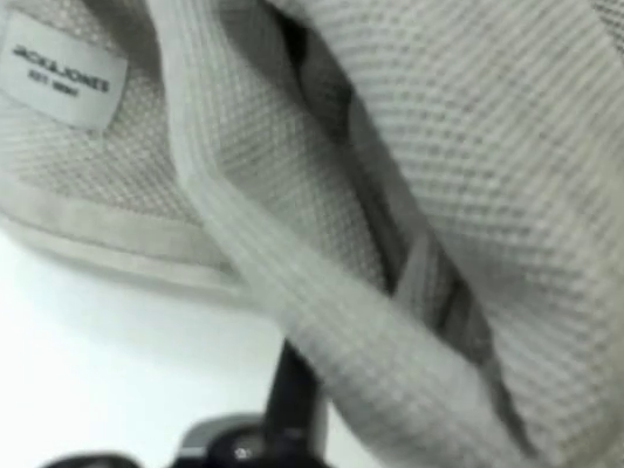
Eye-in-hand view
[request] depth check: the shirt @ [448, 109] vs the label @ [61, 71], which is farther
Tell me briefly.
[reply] Farther: the label
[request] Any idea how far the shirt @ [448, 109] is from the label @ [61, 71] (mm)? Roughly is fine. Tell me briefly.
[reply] That's roughly 108 mm.
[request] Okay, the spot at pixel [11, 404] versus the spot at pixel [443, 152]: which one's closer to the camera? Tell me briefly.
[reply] The closer one is the spot at pixel [443, 152].
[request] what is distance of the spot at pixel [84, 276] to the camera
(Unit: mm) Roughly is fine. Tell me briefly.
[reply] Roughly 234 mm.
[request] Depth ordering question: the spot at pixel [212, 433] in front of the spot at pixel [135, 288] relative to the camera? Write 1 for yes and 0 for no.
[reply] 1
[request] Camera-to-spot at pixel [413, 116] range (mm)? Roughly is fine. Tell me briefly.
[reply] Depth: 135 mm.
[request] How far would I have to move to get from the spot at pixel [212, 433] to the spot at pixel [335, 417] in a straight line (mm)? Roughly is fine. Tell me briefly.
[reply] About 115 mm, straight-line.
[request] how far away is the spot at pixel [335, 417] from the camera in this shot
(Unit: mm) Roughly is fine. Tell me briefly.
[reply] It's roughly 234 mm from the lens.
